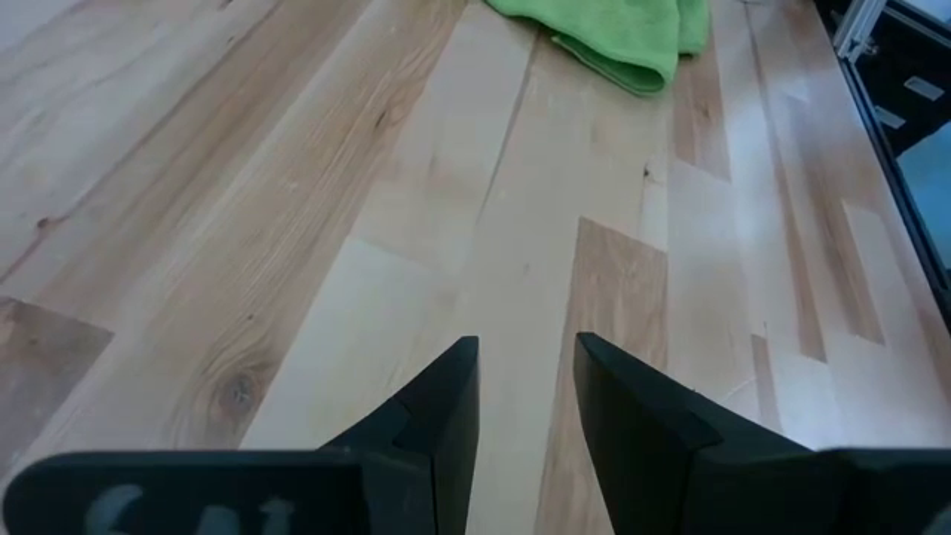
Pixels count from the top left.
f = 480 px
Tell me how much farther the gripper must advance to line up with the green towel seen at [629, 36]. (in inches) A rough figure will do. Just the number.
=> 9
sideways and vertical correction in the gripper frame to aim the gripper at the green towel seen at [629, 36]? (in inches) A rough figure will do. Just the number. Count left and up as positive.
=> (-3, 4)
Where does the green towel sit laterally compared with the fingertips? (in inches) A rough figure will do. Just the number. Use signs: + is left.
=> -3
